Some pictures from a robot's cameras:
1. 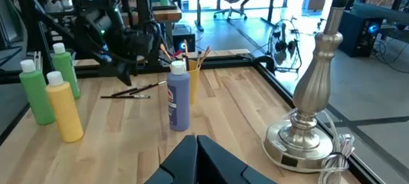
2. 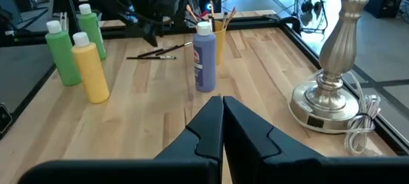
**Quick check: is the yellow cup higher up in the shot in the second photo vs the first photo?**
yes

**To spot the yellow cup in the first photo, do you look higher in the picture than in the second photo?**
no

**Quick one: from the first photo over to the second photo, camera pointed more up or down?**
down

